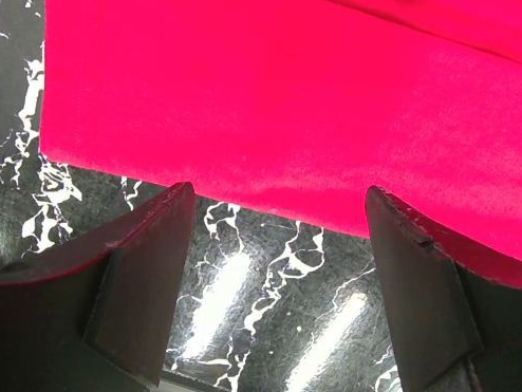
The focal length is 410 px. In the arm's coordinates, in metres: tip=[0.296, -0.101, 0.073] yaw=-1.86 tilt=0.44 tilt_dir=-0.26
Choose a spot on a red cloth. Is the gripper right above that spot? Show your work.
Red cloth: at (340, 77)
Spot straight below the gripper: (282, 132)
Offset right in the image ≈ 0.027 m
Offset up in the image ≈ 0.028 m
Image right, in the arm's axes = (cos(yaw), sin(yaw)) = (cos(-1.86), sin(-1.86)) = (-0.285, -0.958)
Image up, in the arm's axes = (-sin(yaw), cos(yaw)) = (0.958, -0.285)
Move = offset right × image right + offset up × image up = 0.027 × (-0.285, -0.958) + 0.028 × (0.958, -0.285) = (0.019, -0.034) m
New position = tip + move = (0.296, -0.101) + (0.019, -0.034) = (0.315, -0.135) m
Length of the move = √(0.019² + (-0.034)²) = 0.039 m
Lined up (within 0.02 m)? 0.039 ≥ 0.02, so no
